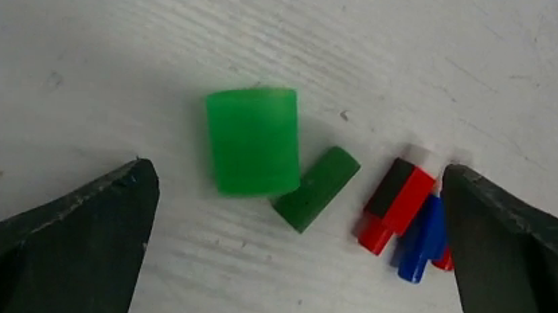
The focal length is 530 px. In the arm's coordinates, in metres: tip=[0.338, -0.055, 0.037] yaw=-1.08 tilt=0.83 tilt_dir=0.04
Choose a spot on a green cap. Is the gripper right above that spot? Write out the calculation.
Green cap: pixel (252, 121)
Where the gripper would land: (281, 166)
Offset right in the image ~ -0.009 m
Offset up in the image ~ 0.014 m
Image right, in the arm's axes = (cos(yaw), sin(yaw)) = (cos(-1.08), sin(-1.08)) = (0.471, -0.882)
Image up, in the arm's axes = (-sin(yaw), cos(yaw)) = (0.882, 0.471)
Move = offset right * image right + offset up * image up = -0.009 * (0.471, -0.882) + 0.014 * (0.882, 0.471) = (0.008, 0.015) m
Target = tip + move = (0.338, -0.055) + (0.008, 0.015) = (0.346, -0.040) m
Distance to move = sqrt(0.008**2 + 0.015**2) = 0.017 m
Lined up (within 0.02 m)? 0.017 < 0.02, so yes
